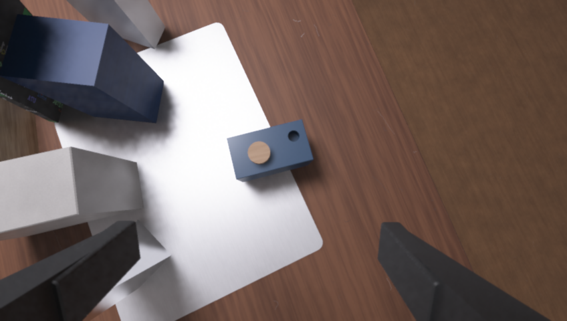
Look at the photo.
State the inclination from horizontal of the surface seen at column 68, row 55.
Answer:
0 deg
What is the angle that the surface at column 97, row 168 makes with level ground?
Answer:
90 deg
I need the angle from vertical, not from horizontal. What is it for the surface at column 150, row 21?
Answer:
0 deg
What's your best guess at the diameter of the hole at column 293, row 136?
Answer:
1.1 centimeters
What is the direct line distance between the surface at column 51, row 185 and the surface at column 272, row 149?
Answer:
17.1 centimeters
